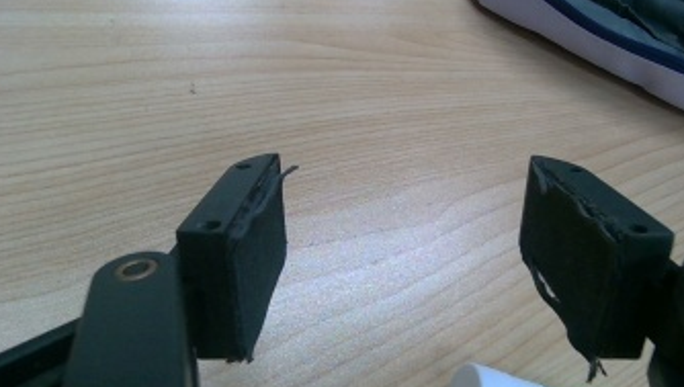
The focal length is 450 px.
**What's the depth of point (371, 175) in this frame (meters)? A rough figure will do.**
0.19

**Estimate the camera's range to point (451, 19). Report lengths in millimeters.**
276

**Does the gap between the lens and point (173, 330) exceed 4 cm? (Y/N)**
Y.

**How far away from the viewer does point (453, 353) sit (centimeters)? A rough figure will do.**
16

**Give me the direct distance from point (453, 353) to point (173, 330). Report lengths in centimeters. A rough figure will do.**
12

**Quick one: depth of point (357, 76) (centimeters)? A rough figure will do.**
22

